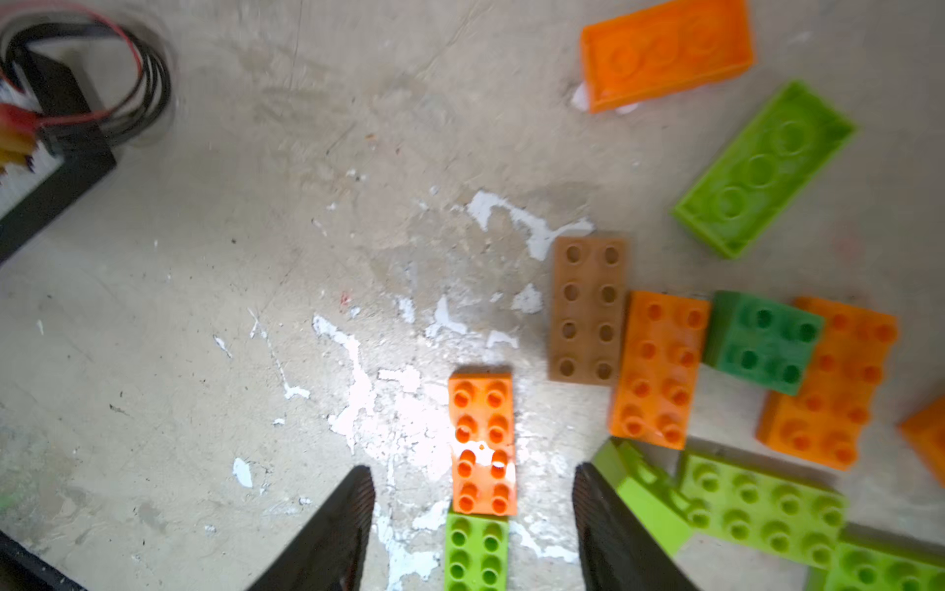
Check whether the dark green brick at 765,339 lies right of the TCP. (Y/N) Y
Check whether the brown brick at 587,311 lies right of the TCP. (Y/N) Y
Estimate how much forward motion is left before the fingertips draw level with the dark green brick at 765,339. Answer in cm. 5.0 cm
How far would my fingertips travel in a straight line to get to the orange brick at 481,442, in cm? 7.1 cm
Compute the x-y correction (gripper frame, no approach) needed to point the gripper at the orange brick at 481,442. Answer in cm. 0.4 cm right / 4.6 cm down
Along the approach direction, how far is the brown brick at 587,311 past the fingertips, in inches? 2.8 in
